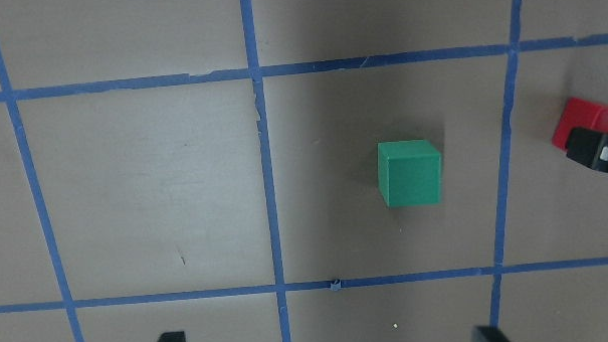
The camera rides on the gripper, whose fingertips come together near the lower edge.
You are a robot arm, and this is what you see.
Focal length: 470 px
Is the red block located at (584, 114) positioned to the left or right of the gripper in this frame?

right

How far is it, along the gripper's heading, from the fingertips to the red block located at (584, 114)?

0.277 m

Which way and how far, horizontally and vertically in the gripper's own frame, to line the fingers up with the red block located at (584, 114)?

right by 0.255 m / up by 0.080 m

